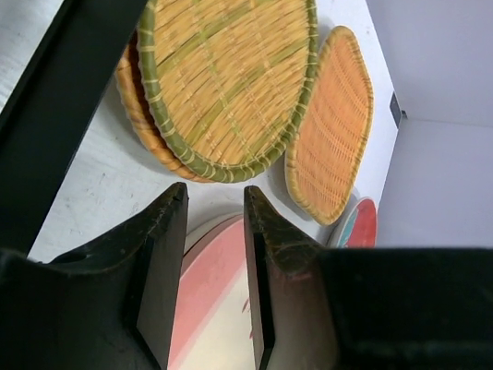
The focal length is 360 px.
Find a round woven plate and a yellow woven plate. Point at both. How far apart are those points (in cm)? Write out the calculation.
Round woven plate: pixel (227, 26), depth: about 23.4 cm
Yellow woven plate: pixel (325, 150), depth: about 43.7 cm
Offset in the image plane: about 14.2 cm
Depth offset = 43.7 - 23.4 = 20.3 cm
Straight-line distance = sqrt(offset in the image plane^2 + depth offset^2) = sqrt(14.2^2 + 20.3^2) = 24.8 cm
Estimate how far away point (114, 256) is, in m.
0.08
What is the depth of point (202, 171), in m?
0.22
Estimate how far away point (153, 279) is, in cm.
9.0
